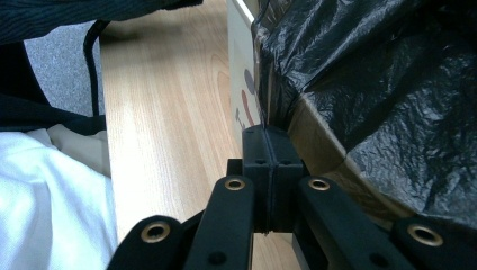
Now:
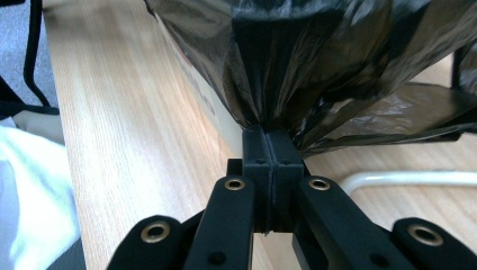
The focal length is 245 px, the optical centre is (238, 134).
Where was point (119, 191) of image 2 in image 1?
hidden
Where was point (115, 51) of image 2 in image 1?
[168, 89]
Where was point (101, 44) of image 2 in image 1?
[155, 79]
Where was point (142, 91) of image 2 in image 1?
[192, 138]
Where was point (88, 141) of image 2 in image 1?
[135, 183]
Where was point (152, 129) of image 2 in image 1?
[201, 182]
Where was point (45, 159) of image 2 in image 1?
[82, 187]
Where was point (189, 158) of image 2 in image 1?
hidden
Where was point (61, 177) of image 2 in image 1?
[96, 209]
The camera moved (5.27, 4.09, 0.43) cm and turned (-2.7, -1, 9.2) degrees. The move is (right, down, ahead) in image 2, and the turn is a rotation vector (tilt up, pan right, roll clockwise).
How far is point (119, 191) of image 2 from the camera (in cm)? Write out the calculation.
In image 1: hidden, so can't triangulate
Depth ≈ 19.0 cm
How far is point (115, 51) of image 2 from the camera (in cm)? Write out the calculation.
In image 1: (168, 89)
Lens distortion: small
Without the rotation = (168, 89) rotated by (2.7, 1, -9.2) degrees = (165, 89)
Disparity in x = 165 − 115 = 50 px
Pixels from centre = 165 − 238 = -73 px
Depth = (focal length × move right − pixels from centre × move ahead) / disparity = (245 × 5.27 − (-73) × 0.43) / 50 = (1291.15 − (-31.39)) / 50 = 1322.54 / 50 = 26.5 cm
